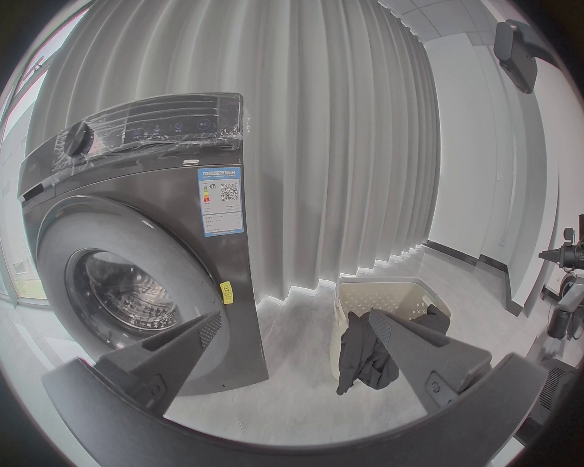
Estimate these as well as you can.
camera to the point at (403,313) distance pls
Roughly is fine. Tell me briefly.
Answer: About 0.56 m from the camera.
what is distance of the blue label at pixel (220,200) to the camera
Roughly is fine. Tell me briefly.
Answer: The depth is 0.24 m.
what is distance of the point at (338,190) to the camera
Roughly is fine. Tell me briefly.
Answer: 0.88 m, roughly.
